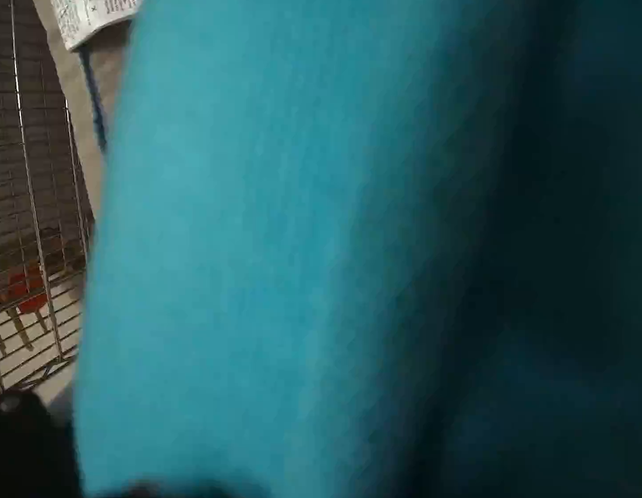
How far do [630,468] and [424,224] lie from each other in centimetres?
4.8

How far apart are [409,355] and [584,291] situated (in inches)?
1.00

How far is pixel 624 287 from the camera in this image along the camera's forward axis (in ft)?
0.174

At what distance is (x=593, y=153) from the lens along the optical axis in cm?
4.9

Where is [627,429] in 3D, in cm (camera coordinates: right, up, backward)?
(4.1, -2.5, -5.5)

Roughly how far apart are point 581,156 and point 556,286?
0.016 metres

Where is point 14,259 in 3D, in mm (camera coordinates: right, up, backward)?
(-549, -26, -711)

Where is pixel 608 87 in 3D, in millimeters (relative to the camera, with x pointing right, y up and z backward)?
(35, 19, -48)

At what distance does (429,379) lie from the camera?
4.6 cm

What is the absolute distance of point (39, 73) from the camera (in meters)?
0.631

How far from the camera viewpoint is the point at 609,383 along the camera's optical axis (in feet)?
0.178

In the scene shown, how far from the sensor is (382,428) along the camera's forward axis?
45 millimetres

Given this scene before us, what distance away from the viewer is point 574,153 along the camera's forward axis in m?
0.049

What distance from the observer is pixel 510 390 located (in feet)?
0.175

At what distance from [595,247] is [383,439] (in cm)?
3.4

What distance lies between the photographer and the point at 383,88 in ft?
0.134
